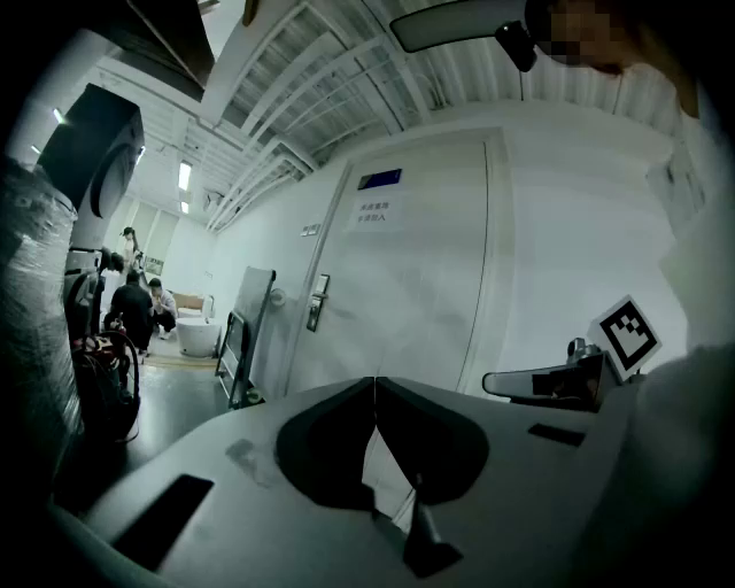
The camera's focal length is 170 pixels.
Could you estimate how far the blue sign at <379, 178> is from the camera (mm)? Around 944 millimeters.
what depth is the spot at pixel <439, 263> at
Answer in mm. Approximately 666 millimeters.
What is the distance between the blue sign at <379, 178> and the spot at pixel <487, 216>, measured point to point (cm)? Approximately 66.5 centimeters.
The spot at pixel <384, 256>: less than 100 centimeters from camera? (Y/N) Y
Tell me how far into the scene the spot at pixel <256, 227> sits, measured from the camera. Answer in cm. About 205.2 centimeters from the camera.
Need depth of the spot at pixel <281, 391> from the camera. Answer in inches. Roughly 39.5 inches from the viewpoint.
